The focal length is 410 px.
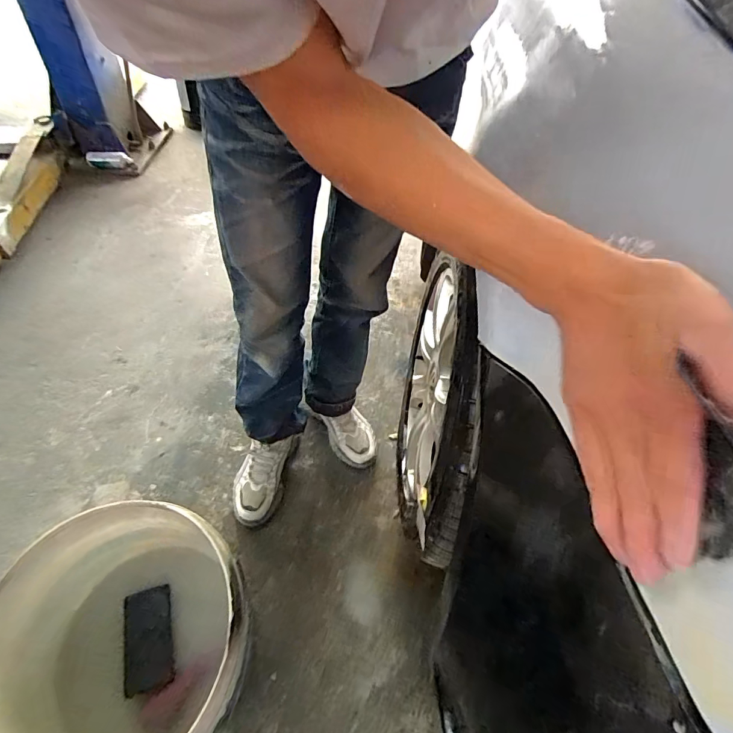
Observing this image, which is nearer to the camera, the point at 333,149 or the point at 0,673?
the point at 333,149

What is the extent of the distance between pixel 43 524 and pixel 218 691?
0.657m

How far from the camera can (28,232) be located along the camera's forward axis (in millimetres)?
1390

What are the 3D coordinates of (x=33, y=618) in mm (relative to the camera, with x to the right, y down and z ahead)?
(-464, 348, 538)

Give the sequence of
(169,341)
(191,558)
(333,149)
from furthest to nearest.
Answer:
(169,341)
(191,558)
(333,149)

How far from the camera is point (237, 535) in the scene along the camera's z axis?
875 mm

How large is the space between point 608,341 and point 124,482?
101.6 centimetres

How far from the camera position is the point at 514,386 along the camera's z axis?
383 millimetres

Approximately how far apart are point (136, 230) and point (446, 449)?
4.995ft

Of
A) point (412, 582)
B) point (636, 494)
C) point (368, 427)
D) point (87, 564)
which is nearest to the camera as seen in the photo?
point (636, 494)

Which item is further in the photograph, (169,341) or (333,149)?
(169,341)

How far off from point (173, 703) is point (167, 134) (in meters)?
2.275

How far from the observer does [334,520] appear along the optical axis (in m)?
0.936

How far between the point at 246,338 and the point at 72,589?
1.562 ft

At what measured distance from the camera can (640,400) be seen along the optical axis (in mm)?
231

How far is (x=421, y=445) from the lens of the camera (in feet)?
2.521

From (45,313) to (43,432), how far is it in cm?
45.4

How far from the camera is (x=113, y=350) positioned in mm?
1143

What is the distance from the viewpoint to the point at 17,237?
1.360 meters

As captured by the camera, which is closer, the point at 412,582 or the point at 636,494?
the point at 636,494

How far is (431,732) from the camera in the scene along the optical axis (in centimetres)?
73.5

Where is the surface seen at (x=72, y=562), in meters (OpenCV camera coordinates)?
(-0.436, 0.289, 0.576)

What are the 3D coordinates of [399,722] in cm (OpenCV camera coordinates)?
(5.0, 60.9, 73.4)
